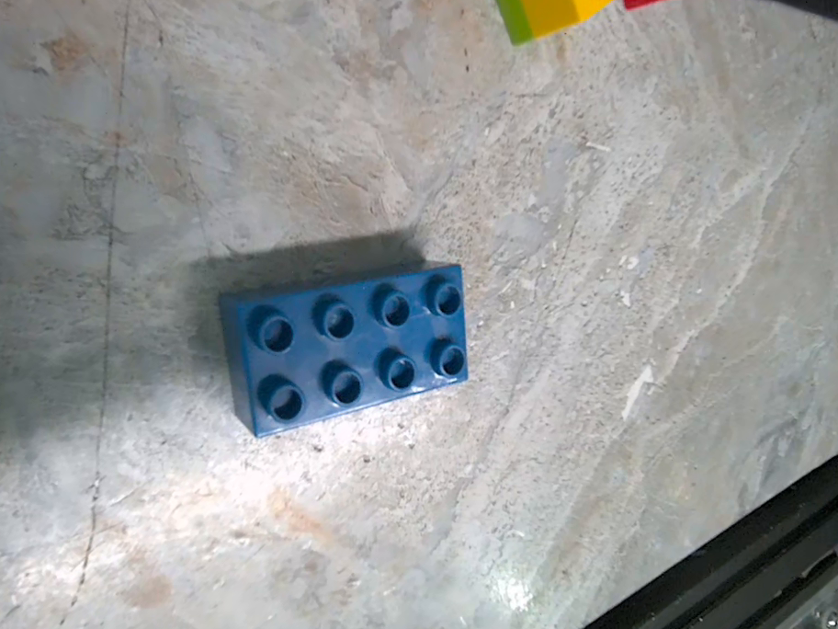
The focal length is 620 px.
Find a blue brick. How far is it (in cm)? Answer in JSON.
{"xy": [330, 350], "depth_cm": 15.5}
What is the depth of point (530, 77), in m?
0.191
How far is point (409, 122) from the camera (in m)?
0.175
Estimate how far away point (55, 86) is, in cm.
13.4
